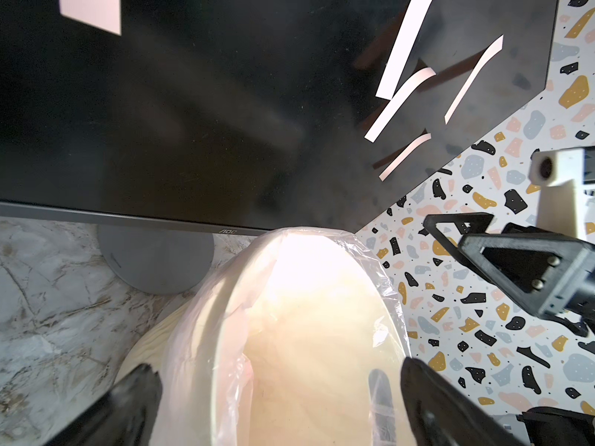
What's the camera's distance to pixel (328,387), in inches?
approx. 13.2 in
How far does pixel (263,76) lie from the point of view of this shot, in inches?
approx. 6.8 in
At what distance from the camera does pixel (286,149) appear, in inches?
approx. 9.4 in
which one is more distant pixel (297,162) or pixel (171,150)
pixel (297,162)
Estimate the camera's range to pixel (331,263). Measure in inches.
approx. 11.6 in
In the actual world, pixel (286,149) is how far from pixel (328,387), in inches?
approx. 11.6 in
Determine whether pixel (226,170) is located at a distance greater than 4 in from the camera.
yes
What distance is there between pixel (297,162) and pixel (331,263), in inches?
approx. 4.6 in
